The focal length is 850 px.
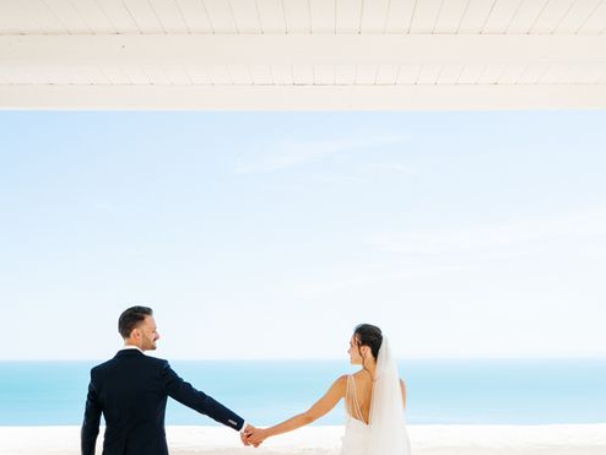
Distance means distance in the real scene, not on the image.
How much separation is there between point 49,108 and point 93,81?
14.4 inches

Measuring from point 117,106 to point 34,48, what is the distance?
876 millimetres

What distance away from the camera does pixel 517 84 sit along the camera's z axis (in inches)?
245

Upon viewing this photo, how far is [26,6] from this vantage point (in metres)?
5.02

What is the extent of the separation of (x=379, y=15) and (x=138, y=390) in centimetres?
262

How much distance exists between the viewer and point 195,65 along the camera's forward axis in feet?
18.9

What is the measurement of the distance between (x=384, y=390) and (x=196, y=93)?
262 cm

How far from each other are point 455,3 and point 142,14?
1.86 meters

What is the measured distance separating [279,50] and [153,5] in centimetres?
82

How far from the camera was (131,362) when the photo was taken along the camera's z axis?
463 cm

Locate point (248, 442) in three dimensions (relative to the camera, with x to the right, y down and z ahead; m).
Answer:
(-0.35, 1.36, 5.33)

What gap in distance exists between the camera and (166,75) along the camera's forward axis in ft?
19.5

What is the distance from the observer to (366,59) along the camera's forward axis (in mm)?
5361

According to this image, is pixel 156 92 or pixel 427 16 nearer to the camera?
pixel 427 16

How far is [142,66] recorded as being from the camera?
5788 mm

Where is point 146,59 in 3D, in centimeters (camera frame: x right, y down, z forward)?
(-99, -106, 537)

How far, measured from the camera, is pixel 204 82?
6065 mm

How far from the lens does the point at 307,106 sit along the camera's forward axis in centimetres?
616

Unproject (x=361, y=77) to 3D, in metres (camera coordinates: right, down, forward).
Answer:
(0.41, -1.05, 6.04)

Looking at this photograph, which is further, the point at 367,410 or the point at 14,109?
the point at 14,109

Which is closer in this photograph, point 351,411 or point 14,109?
point 351,411
